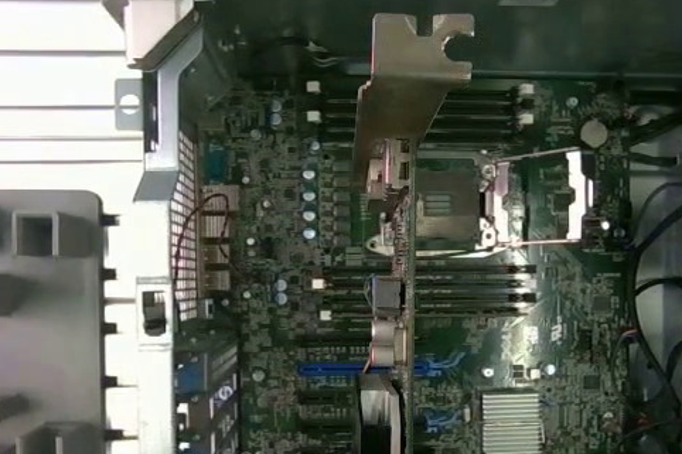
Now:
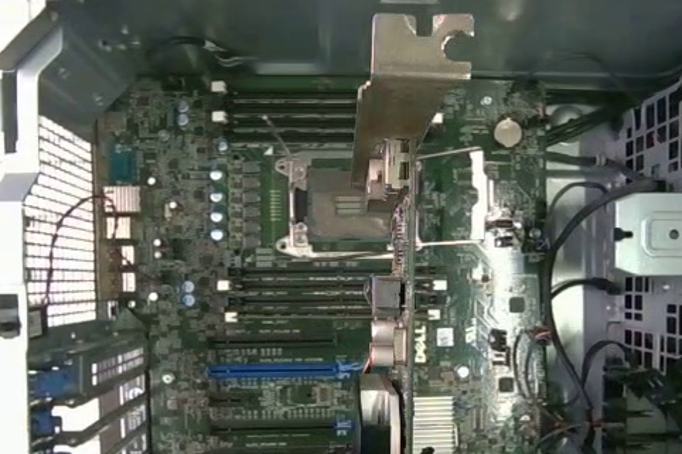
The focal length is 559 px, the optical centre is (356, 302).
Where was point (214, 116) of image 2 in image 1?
[309, 116]
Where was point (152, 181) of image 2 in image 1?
[246, 180]
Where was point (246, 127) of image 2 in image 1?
[338, 127]
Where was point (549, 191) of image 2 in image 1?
[634, 191]
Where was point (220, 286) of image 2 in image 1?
[314, 284]
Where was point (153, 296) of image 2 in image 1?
[246, 294]
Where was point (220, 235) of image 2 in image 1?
[312, 234]
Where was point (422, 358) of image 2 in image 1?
[508, 356]
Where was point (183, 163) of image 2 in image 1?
[274, 162]
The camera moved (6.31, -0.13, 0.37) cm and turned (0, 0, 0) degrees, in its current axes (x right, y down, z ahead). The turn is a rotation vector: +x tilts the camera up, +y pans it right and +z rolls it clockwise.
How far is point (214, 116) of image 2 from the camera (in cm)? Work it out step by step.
Same point in image 1: (309, 116)
Lens distortion: small
Without the rotation = (309, 116) rotated by (0, 0, 0) degrees = (309, 116)
Parallax in x = 309 − 214 = 95 px
Pixels from centre = 309 − 356 = -47 px
Depth = (focal length × move right − pixels from centre × move ahead) / parallax = (559 × 6.31 − (-47) × 0.37) / 95 = (3527.29 − (-17.39)) / 95 = 3544.68 / 95 = 37.3 cm
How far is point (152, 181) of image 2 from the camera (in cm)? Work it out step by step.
Same point in image 1: (246, 180)
Lens distortion: small
Without the rotation = (246, 180) rotated by (0, 0, 0) degrees = (246, 180)
Parallax in x = 246 − 152 = 94 px
Pixels from centre = 246 − 356 = -110 px
Depth = (focal length × move right − pixels from centre × move ahead) / parallax = (559 × 6.31 − (-110) × 0.37) / 94 = (3527.29 − (-40.7)) / 94 = 3567.99 / 94 = 38.0 cm
